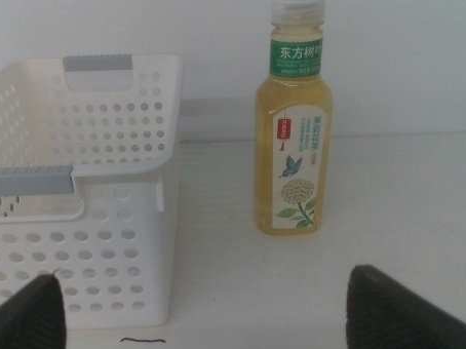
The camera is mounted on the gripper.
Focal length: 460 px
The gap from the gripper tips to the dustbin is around 43.1 centimetres.
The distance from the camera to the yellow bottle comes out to 37.4 centimetres.
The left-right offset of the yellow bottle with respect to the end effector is 8.1 centimetres right.
